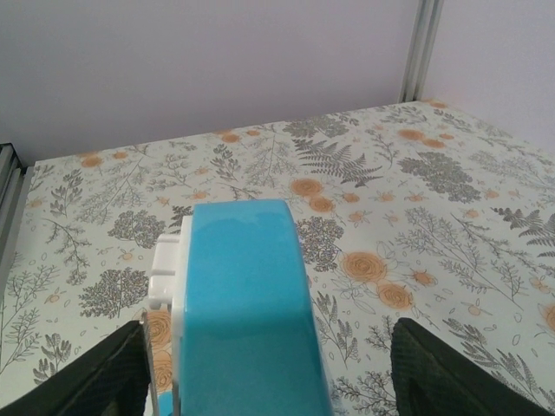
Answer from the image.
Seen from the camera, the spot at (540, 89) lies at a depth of 0.550 m.
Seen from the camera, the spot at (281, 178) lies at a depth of 0.485 m.
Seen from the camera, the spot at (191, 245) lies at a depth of 0.084 m.
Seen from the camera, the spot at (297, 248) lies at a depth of 0.081 m.
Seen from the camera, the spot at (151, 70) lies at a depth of 0.566 m.
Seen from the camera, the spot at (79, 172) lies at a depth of 0.493 m.
